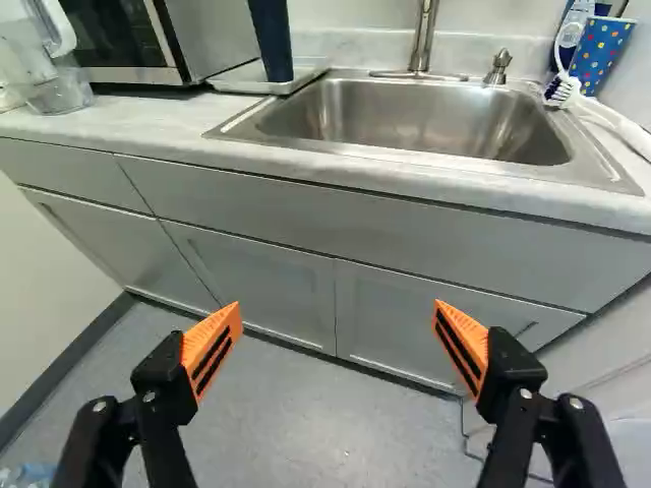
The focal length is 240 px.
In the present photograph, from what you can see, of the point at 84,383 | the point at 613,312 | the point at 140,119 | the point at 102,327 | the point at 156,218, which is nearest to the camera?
the point at 613,312

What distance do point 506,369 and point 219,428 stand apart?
3.441 ft

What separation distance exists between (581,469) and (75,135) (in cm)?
78.8

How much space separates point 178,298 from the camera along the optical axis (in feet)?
3.309

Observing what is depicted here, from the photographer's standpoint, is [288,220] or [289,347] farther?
[289,347]

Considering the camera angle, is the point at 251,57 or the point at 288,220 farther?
the point at 251,57

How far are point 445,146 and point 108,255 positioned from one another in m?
1.223

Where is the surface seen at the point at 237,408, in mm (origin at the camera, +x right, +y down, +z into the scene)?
(-358, 569, 889)

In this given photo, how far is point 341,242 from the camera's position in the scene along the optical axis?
1.492 feet

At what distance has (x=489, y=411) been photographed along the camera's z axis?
0.377ft

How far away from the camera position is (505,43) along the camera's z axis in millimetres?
616

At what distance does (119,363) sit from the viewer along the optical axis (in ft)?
3.237

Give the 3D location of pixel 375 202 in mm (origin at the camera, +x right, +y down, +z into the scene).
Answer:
(61, -76, 367)

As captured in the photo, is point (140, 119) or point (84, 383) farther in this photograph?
point (84, 383)

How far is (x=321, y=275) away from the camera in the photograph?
1.815ft

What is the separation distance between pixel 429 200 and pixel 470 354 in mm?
257

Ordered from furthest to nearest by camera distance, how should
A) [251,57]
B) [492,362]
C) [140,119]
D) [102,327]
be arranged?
[102,327] → [251,57] → [140,119] → [492,362]

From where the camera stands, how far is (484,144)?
25.70 inches

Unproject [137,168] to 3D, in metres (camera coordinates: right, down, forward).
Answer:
(-0.388, -0.168, 0.474)

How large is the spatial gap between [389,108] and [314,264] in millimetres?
501

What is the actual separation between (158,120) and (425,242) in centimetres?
56.1

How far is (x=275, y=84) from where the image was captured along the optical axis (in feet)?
1.782

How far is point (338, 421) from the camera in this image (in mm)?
865
